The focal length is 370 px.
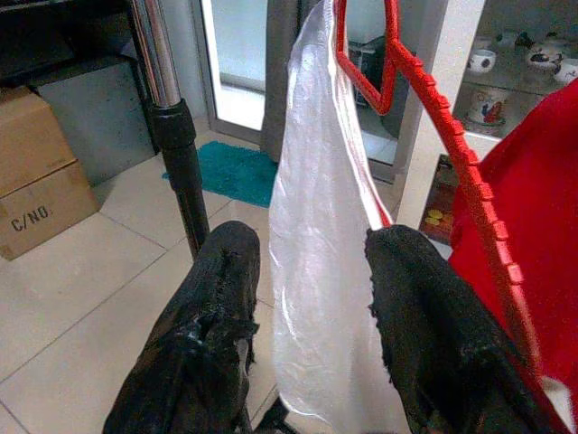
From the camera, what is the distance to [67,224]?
1.14m

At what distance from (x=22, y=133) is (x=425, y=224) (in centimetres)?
110.7

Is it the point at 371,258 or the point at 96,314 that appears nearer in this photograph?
the point at 371,258

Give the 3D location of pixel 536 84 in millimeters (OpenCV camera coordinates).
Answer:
(464, -246, 681)

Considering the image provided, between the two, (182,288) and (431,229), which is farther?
(431,229)

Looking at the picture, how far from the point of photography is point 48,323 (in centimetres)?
90.2

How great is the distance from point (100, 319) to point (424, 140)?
879 mm

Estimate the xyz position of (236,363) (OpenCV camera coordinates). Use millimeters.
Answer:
(-10, 27, 66)

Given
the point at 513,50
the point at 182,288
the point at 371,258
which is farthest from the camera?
the point at 513,50

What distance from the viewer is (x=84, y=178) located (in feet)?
3.72

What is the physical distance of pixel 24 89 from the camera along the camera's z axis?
102.6 cm

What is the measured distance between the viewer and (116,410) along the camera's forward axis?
55mm

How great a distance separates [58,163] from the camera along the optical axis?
1.06 meters

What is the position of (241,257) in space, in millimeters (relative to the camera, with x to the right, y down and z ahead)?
(-11, 9, 79)

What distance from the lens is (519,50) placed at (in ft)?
2.42

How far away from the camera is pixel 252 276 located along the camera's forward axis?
0.08 meters

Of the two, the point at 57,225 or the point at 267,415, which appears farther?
the point at 57,225

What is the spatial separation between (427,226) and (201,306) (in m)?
0.98

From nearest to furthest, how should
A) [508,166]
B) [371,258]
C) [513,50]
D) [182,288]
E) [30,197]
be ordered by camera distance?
[182,288]
[371,258]
[508,166]
[513,50]
[30,197]

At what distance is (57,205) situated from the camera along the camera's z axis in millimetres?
1097

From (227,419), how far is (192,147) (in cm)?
26.0

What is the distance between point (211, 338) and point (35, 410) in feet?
3.17
